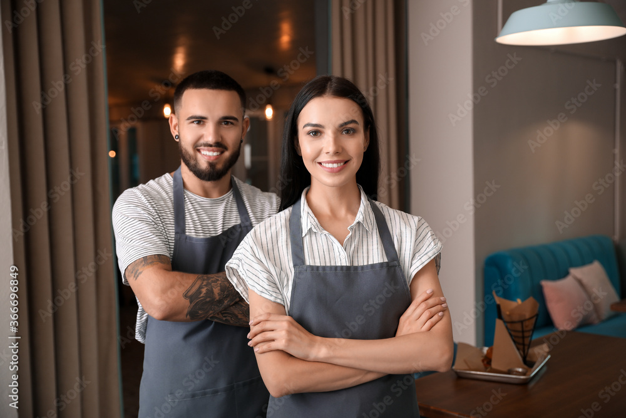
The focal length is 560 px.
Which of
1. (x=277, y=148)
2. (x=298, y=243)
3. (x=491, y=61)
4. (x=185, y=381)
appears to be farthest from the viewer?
(x=277, y=148)

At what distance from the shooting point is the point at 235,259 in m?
1.37

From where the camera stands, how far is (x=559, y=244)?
4.27 m

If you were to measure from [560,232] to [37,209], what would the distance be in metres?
3.84

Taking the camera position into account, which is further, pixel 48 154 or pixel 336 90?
pixel 48 154

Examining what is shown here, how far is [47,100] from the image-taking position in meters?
2.24

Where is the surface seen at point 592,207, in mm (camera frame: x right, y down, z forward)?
(2453, -11, 4902)

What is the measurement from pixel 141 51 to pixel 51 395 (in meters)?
2.36

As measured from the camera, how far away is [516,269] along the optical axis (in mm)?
3646

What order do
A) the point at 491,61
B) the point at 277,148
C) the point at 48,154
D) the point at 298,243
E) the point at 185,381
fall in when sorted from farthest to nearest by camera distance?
the point at 277,148
the point at 491,61
the point at 48,154
the point at 185,381
the point at 298,243

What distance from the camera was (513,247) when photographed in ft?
13.1

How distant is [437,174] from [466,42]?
0.86m

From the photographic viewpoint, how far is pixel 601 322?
13.5 ft

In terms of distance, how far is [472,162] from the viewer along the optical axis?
357 cm

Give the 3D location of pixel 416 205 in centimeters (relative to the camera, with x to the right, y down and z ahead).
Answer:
(72, -2, 386)

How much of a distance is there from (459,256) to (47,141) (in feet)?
8.46

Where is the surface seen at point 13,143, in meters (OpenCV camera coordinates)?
(-1.13, -0.25, 2.11)

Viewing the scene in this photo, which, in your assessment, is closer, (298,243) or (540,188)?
(298,243)

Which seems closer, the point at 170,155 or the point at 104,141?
the point at 104,141

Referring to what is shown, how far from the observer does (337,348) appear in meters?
1.26

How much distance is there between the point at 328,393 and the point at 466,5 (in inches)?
117

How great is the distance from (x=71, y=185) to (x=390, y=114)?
2078mm

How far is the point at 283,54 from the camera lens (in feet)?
13.5
